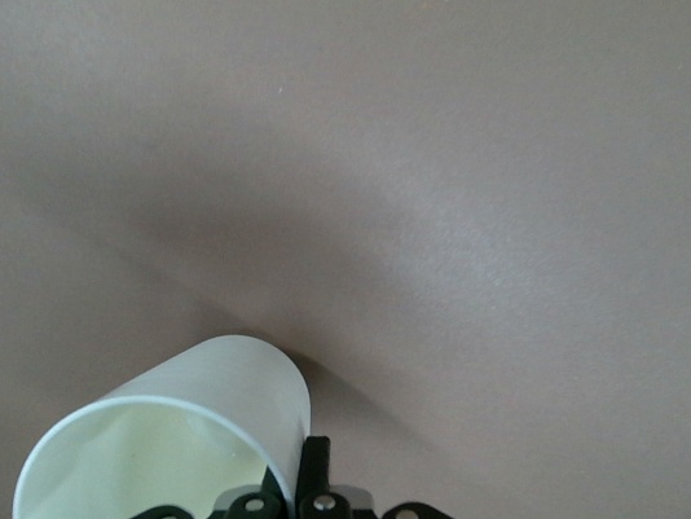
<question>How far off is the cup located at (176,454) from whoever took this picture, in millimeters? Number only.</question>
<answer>188</answer>
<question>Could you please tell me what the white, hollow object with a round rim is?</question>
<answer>It is a cup.</answer>
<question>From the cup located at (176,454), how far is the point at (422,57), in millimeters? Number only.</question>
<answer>181</answer>
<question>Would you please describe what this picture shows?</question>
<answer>A white cup sits by the black fingers of a gripper, against a plain greyish-brown surface.</answer>
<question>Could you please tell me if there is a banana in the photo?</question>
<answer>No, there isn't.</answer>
